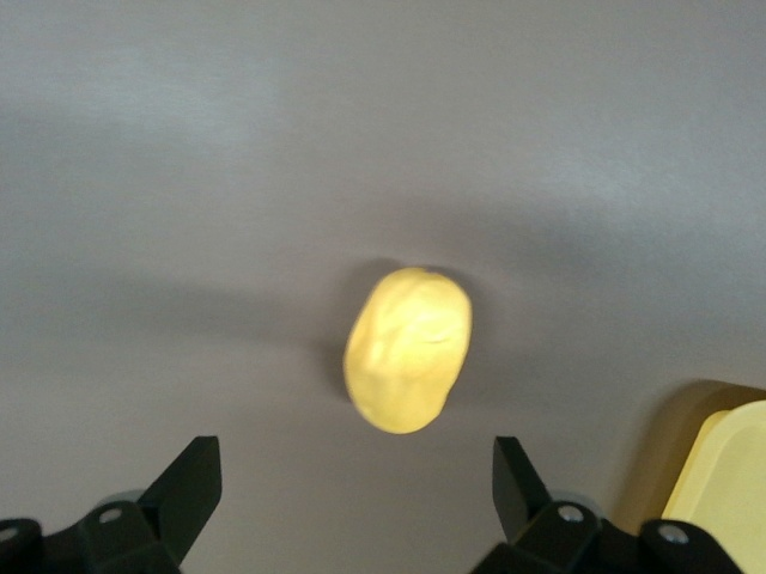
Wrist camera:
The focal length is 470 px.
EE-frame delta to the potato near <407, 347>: right: 20 mm, up: 29 mm and forward: 67 mm
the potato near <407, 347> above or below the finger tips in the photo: above
